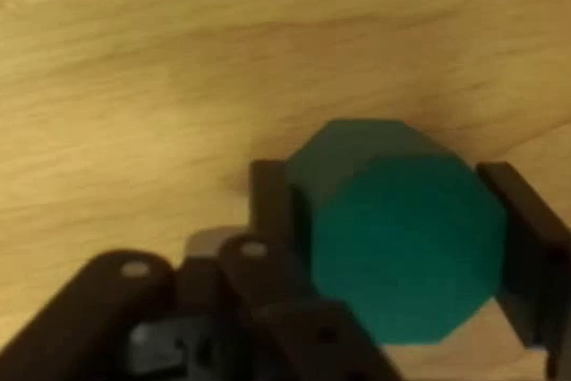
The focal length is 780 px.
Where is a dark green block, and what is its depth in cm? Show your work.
Position in the image: (405, 249)
Edge pixels: (316, 134), (470, 319)
Size in the image = √((470 − 316)² + (319 − 134)²) = 241 px
True size ≈ 5.0 cm
Depth = focal length × true size / size in the image = 780 × 5.0 / 241 = 16.2 cm
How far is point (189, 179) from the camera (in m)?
0.179
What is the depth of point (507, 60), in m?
0.180
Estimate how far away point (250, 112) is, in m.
0.177
